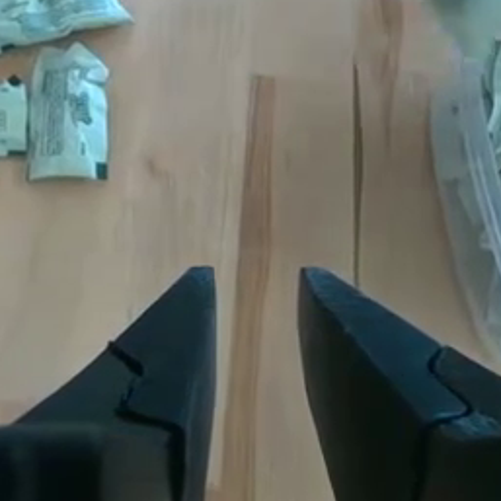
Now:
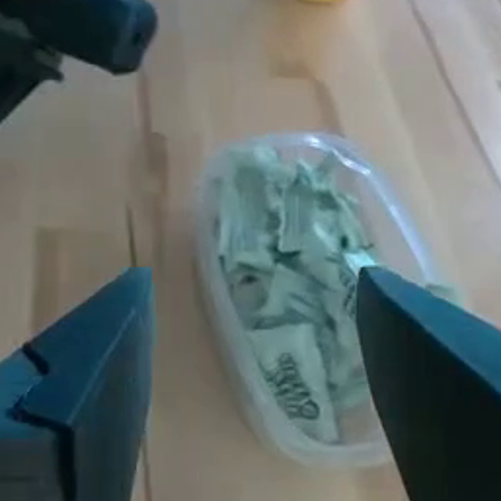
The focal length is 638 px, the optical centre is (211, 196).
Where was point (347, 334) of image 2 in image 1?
out of view
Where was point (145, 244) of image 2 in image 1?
[371, 108]
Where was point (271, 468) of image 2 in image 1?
hidden
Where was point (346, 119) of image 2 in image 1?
out of view
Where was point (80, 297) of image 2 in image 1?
[297, 157]
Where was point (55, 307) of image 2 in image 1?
[269, 164]
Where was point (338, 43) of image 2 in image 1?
out of view
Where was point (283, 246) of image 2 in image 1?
out of view
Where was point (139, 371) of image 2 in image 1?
on the gripper
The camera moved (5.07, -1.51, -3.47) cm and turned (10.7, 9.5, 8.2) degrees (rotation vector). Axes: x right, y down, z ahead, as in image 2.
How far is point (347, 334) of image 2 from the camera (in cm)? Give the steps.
In image 1: out of view, so can't triangulate
Depth ~ 24.5 cm
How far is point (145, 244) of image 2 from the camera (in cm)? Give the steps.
In image 1: (371, 108)
Lens distortion: small
With the camera's turn undone = (371, 108) rotated by (-10.7, -9.5, -8.2) degrees = (256, 215)
Shift in x = 256 - 145 = 111 px
Pixels from centre = 256 - 211 = 45 px
Depth = (focal length * move right - pixels from centre * move ahead) / shift = (638 * 5.07 - 45 * (-3.47)) / 111 = (3234.66 - (-156.15)) / 111 = 3390.81 / 111 = 30.5 cm
